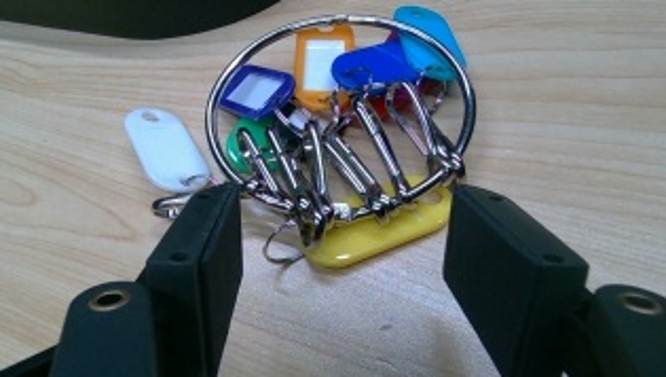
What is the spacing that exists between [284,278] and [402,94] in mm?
70

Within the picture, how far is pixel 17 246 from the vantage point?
0.151 metres

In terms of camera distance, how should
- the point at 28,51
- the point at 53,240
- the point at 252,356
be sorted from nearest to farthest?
the point at 252,356 < the point at 53,240 < the point at 28,51

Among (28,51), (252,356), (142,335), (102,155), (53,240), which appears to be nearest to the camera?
(142,335)

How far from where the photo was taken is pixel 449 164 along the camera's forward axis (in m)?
0.137

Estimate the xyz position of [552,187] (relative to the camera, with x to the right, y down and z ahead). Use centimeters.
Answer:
(6.6, 0.0, 14.3)

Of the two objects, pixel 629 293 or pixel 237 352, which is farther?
pixel 237 352

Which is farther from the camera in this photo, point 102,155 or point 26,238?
point 102,155

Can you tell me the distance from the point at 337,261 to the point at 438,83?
7.8cm

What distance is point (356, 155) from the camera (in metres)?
0.145

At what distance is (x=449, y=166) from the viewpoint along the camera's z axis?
137 millimetres

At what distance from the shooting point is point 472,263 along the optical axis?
0.089 m

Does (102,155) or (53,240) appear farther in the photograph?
(102,155)

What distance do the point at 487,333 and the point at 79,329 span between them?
0.068 m

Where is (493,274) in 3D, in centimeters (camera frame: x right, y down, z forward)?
(2.8, 1.5, 8.2)

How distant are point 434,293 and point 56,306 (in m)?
0.113

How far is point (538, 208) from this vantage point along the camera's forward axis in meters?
0.139

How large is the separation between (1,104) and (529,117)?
0.222 metres

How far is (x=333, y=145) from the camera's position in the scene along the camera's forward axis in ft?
0.479

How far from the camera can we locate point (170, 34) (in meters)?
0.215

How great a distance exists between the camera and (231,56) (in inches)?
7.97

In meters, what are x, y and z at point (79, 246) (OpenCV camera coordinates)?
(-0.085, 0.019, 0.148)

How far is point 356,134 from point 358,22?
46mm
